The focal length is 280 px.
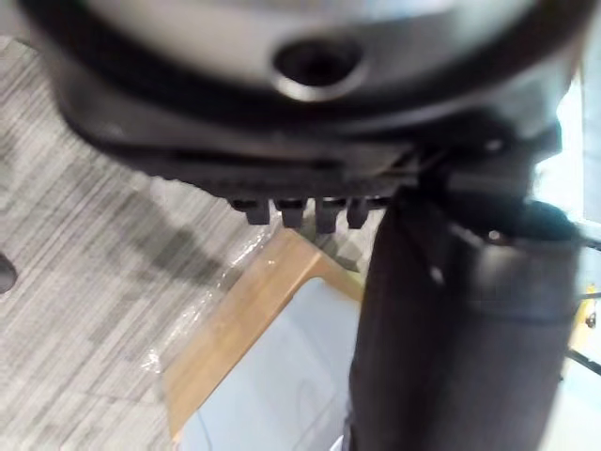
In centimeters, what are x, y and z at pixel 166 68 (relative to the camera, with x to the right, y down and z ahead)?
(-2.2, -2.6, 4.3)

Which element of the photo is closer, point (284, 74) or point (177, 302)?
point (284, 74)

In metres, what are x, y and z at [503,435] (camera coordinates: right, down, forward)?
(0.034, 0.035, 0.050)

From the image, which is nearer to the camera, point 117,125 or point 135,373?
point 117,125

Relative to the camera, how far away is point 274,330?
613mm

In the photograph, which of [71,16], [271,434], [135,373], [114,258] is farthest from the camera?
[135,373]

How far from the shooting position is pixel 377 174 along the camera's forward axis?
5.6 centimetres

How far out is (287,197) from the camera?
0.081 meters

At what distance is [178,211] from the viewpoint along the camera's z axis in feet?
2.209

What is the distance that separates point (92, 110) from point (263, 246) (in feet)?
2.434

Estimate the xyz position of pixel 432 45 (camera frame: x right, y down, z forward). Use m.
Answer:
(0.017, -0.028, 0.041)

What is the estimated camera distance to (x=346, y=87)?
4.4cm

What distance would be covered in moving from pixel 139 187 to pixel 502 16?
0.705m

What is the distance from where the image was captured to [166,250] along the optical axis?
27.47 inches

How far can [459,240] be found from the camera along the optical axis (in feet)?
0.149

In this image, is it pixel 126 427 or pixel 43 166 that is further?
pixel 126 427

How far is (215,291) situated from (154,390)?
390mm

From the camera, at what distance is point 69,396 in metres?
0.740

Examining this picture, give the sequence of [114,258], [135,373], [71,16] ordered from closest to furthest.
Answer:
1. [71,16]
2. [114,258]
3. [135,373]

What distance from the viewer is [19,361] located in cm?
64.1

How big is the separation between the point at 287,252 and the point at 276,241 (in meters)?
0.066

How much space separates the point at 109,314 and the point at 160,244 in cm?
21.5

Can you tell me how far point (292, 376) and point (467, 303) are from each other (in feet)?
1.765
